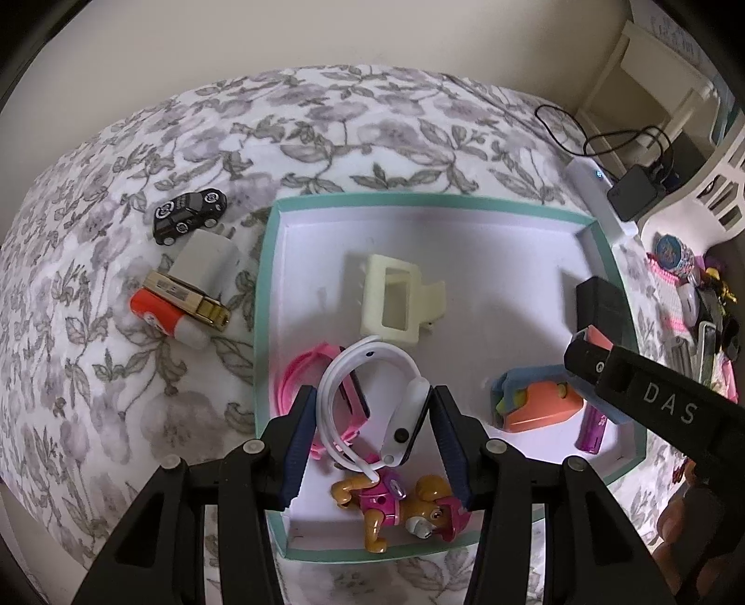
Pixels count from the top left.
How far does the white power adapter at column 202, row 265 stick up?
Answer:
25 mm
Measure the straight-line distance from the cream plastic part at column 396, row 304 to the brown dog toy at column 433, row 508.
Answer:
117 mm
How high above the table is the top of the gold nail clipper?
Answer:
20 mm
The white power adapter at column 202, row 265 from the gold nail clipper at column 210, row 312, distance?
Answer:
33 mm
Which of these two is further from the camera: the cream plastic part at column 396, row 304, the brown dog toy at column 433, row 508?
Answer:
the cream plastic part
